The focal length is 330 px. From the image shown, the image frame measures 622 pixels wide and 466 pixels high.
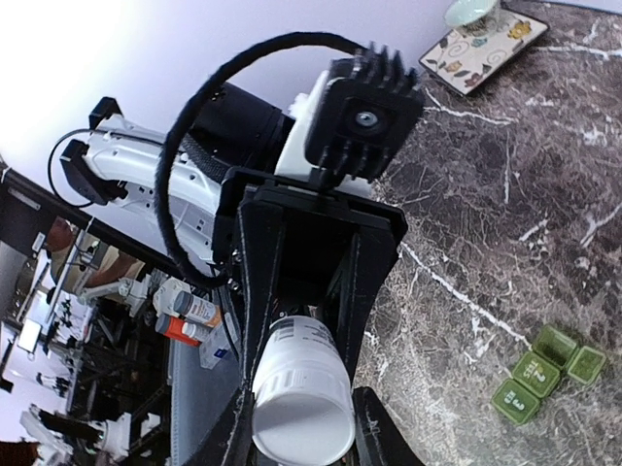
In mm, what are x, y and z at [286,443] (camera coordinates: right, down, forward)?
(-4, 57, 79)

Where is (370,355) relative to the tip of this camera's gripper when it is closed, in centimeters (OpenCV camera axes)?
(8.6, 10.1, 30.1)

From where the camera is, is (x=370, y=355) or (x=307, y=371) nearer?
(x=307, y=371)

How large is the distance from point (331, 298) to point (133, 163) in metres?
0.248

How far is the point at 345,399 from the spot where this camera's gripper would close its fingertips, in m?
0.020

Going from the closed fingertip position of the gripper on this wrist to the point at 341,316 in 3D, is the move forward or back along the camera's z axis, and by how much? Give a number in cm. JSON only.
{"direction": "forward", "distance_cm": 4.5}

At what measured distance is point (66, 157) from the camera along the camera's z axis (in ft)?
0.933

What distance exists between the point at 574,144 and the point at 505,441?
332 mm

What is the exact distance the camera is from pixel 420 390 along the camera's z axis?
31.9cm

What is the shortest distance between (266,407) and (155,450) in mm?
893

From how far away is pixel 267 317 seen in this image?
0.413 feet

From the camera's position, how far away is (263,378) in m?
0.091

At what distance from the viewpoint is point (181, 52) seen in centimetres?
54.4

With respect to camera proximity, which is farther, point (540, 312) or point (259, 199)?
point (540, 312)

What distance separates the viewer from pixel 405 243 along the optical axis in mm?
442

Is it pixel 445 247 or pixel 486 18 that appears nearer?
pixel 445 247

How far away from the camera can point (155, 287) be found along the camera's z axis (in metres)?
1.203

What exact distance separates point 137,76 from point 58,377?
3643 mm

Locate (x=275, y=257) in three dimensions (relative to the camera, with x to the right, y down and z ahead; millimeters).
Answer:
(-11, 10, 139)

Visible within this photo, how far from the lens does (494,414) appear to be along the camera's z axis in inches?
9.65

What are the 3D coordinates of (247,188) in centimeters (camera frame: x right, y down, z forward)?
(-2.8, -2.3, 16.8)

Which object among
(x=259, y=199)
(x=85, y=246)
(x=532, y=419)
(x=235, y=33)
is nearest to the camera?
(x=259, y=199)

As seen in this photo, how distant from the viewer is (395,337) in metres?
0.381

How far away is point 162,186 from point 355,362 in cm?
11.6

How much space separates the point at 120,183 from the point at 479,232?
439 millimetres

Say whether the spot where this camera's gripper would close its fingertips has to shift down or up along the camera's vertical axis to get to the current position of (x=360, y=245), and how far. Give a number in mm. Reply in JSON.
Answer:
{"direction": "up", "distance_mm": 47}

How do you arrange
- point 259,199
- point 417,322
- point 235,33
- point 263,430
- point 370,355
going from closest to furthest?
point 263,430 → point 259,199 → point 417,322 → point 370,355 → point 235,33
